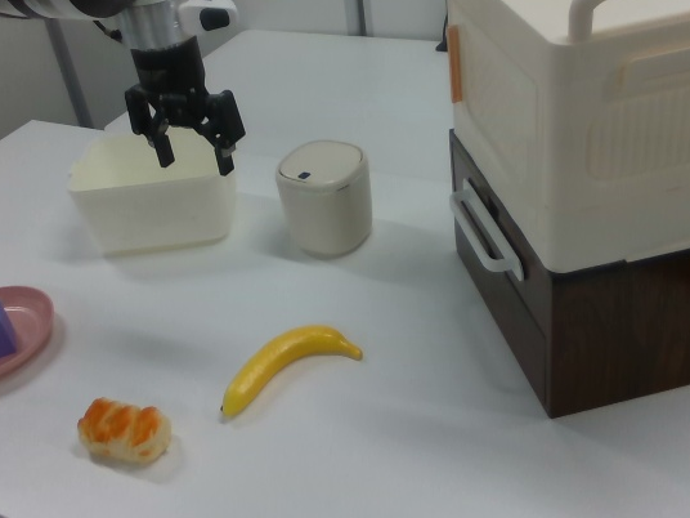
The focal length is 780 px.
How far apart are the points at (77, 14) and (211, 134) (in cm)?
21.2
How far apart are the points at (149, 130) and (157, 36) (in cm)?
15.0
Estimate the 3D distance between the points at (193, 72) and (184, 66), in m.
0.015
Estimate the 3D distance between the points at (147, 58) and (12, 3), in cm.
14.6
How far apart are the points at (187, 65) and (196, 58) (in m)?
0.017
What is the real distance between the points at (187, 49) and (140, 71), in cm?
5.8
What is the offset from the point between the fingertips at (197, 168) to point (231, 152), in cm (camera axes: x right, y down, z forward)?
4.6, -1.6, -3.6
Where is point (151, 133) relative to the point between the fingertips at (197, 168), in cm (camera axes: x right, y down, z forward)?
-5.4, -4.2, -1.3
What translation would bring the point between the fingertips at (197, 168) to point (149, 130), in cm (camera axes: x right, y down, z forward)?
-5.6, -4.5, -1.4
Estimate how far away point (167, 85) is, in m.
0.872
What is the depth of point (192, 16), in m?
0.846
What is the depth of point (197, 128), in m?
0.906
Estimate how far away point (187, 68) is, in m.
0.873
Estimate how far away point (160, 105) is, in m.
0.912
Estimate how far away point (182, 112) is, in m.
0.901
